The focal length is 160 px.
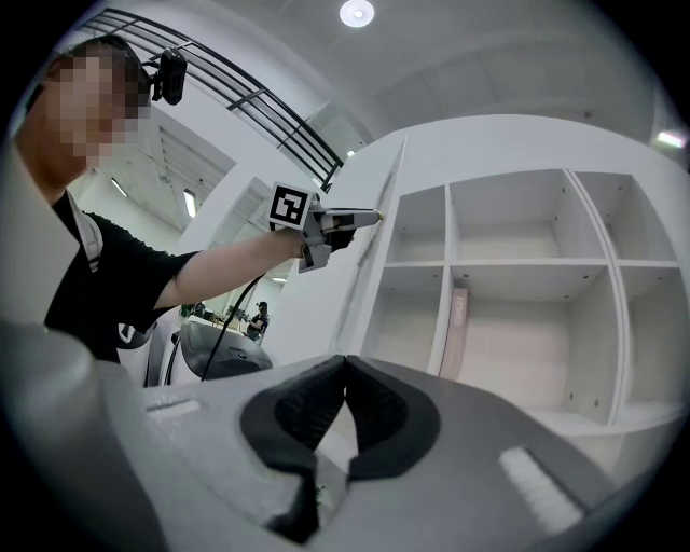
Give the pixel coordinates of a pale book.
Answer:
[455,329]

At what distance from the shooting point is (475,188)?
0.42m

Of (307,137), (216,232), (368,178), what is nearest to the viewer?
(216,232)

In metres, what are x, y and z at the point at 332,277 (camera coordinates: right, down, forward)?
(-0.085, 0.026, 1.076)

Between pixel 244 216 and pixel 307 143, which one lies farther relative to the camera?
pixel 244 216

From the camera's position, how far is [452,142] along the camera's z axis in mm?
899

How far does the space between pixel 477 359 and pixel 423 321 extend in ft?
0.72

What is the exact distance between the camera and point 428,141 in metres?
1.09

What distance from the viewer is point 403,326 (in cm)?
58.3

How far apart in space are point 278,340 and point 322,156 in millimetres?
2439

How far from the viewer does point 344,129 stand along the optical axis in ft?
9.02

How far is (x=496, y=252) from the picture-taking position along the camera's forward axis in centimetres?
47.2

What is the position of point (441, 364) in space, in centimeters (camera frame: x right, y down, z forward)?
(22.7, 21.6, 32.3)

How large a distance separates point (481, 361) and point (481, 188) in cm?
55.6

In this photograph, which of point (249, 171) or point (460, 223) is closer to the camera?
point (460, 223)

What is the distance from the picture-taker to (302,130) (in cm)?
189.3

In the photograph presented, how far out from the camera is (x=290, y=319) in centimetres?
118.3

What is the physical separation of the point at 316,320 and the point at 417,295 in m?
0.63
